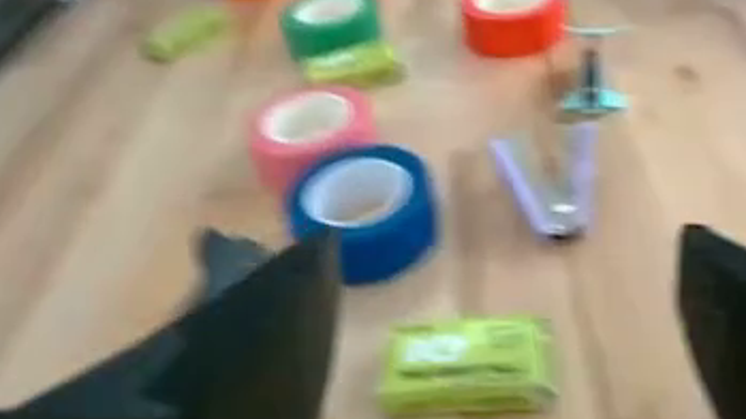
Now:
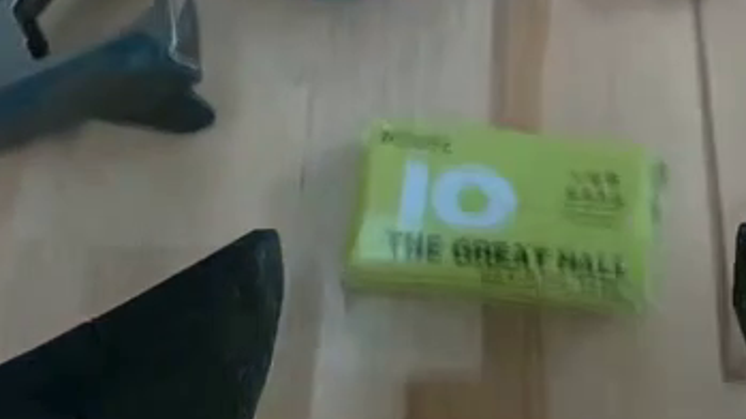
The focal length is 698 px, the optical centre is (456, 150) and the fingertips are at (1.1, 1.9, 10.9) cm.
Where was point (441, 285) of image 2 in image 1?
[431, 398]
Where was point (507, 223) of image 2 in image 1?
[462, 356]
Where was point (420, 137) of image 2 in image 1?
[416, 328]
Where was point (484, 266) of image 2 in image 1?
[450, 378]
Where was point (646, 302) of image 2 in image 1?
[542, 385]
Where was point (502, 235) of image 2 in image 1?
[460, 362]
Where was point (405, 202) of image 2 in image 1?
[409, 357]
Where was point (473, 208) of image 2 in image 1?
[444, 352]
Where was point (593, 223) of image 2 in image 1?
[506, 348]
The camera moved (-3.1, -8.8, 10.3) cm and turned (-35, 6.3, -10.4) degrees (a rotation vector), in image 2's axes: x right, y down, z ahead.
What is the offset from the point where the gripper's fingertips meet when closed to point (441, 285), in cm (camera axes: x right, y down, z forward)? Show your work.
Same point in image 1: (431, 398)
Lens distortion: small
Corrected for the turn = (431, 398) rotated by (35, -6.3, 10.4) degrees = (348, -57)
Disparity in y = -57 - 285 = -342 px
Pixels from centre = -57 - 150 = -207 px
Depth = (focal length × move down - pixels from centre × move ahead) / disparity = (698 × (-8.8) - (-207) × 10.3) / (-342) = (-6142.4 - (-2132.1)) / (-342) = -4010.3 / (-342) = 11.7 cm
Right of the camera = (x - centre x) × depth / focal length = (441 - 456) × 11.7 / 698 = -0.3 cm
Down from the camera = (y - centre y) × depth / focal length = (285 - 150) × 11.7 / 698 = 2.3 cm
Offset = (right, down, depth) - fingertips = (-0.3, 2.3, 11.7) - (1.1, 1.9, 10.9) = (-1.4, 0.4, 0.8) cm
Between the fingers? maybe
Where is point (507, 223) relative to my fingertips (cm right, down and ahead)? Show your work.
Same point in image 1: (462, 356)
Lens distortion: small
Corrected for the turn = (462, 356) rotated by (35, -6.3, 10.4) degrees = (385, -92)
Disparity in y = -92 - 223 = -315 px
Pixels from centre = -92 - 150 = -242 px
Depth = (focal length × move down - pixels from centre × move ahead) / disparity = (698 × (-8.8) - (-242) × 10.3) / (-315) = (-6142.4 - (-2492.6)) / (-315) = -3649.8 / (-315) = 11.6 cm
Right of the camera = (x - centre x) × depth / focal length = (507 - 456) × 11.6 / 698 = 0.8 cm
Down from the camera = (y - centre y) × depth / focal length = (223 - 150) × 11.6 / 698 = 1.2 cm
Offset = (right, down, depth) - fingertips = (0.8, 1.2, 11.6) - (1.1, 1.9, 10.9) = (-0.3, -0.7, 0.7) cm
Between the fingers? maybe
